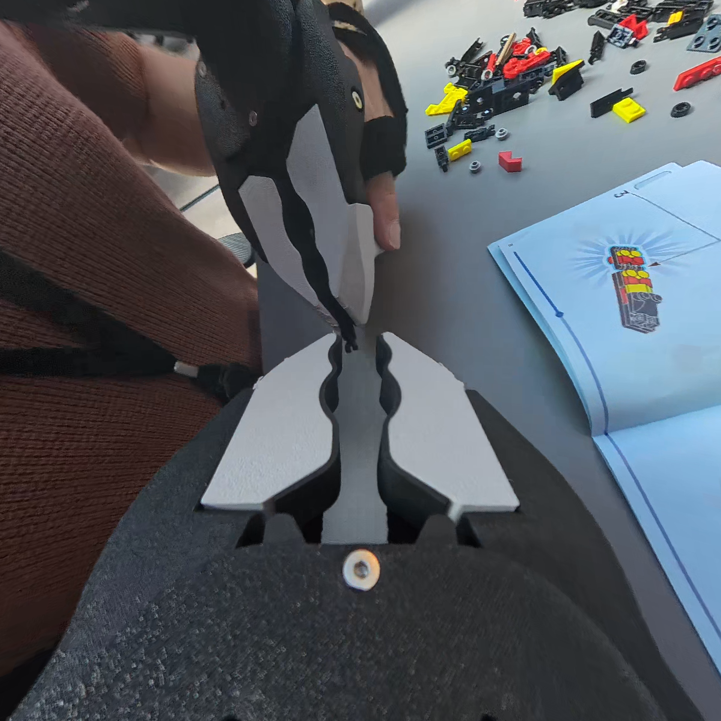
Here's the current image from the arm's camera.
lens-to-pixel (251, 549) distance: 5 cm
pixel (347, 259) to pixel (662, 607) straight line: 19 cm
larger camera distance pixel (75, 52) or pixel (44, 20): pixel (75, 52)
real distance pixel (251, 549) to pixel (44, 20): 17 cm
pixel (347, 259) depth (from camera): 14 cm
